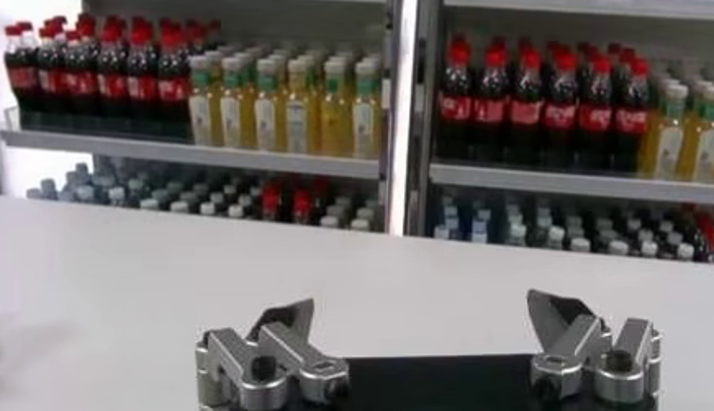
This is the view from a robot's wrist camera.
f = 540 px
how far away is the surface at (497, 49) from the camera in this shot It's roughly 1136 millimeters from the lens.
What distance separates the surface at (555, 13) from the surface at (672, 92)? Close to 387 millimeters.
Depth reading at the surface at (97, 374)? Looks like 412 millimeters.
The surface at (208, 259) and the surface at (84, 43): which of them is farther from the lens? My answer is the surface at (84, 43).
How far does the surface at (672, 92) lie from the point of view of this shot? I'd estimate 995 millimeters.
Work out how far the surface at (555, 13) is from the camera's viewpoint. Close to 1264 millimeters.
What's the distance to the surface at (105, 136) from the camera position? Around 1259 millimeters.
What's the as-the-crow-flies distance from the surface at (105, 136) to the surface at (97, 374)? About 964 millimeters, straight-line.
